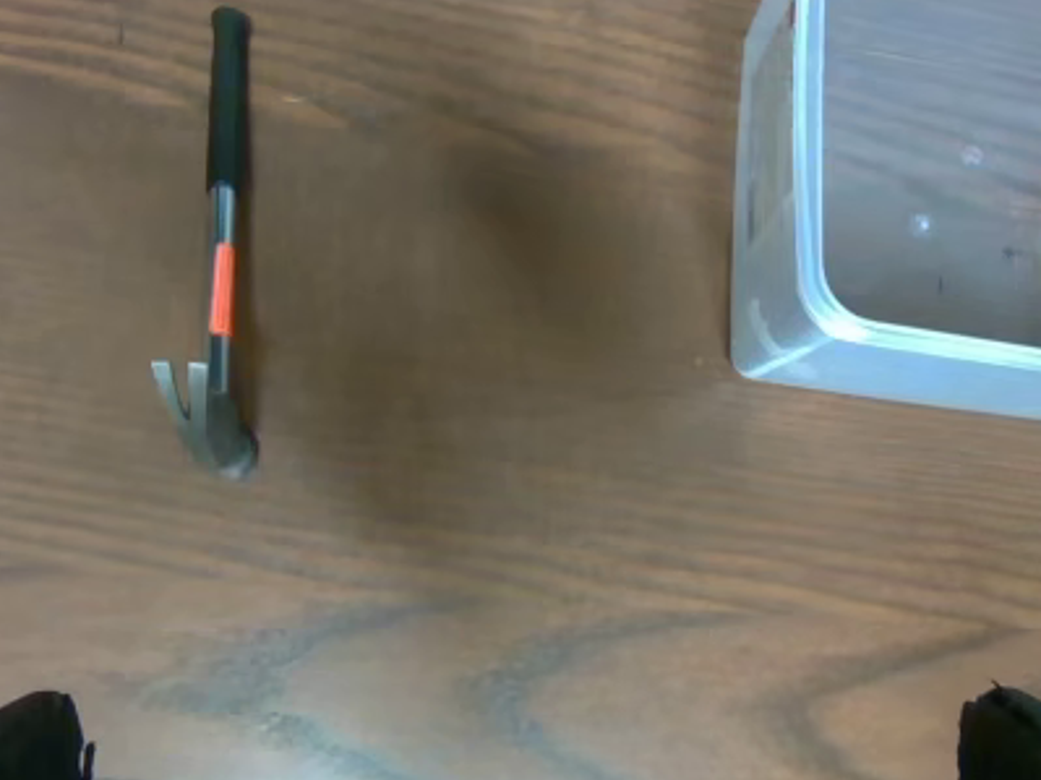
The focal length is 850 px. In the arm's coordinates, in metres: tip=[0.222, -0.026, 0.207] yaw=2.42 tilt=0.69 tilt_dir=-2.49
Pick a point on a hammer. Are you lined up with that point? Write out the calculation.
Hammer: at (215, 431)
Going straight down, the gripper lands at: (448, 653)
Offset right in the image ≈ -0.083 m
Offset up in the image ≈ 0.075 m
Image right, in the arm's axes = (cos(yaw), sin(yaw)) = (cos(2.42), sin(2.42)) = (-0.751, 0.661)
Image up, in the arm's axes = (-sin(yaw), cos(yaw)) = (-0.661, -0.751)
Move = offset right * image right + offset up * image up = -0.083 * (-0.751, 0.661) + 0.075 * (-0.661, -0.751) = (0.013, -0.111) m
Goal = tip + move = (0.222, -0.026) + (0.013, -0.111) = (0.235, -0.137) m
Length of the move = sqrt(0.013^2 + (-0.111)^2) = 0.112 m
Lined up (within 0.02 m)? 0.112 >= 0.02, so no
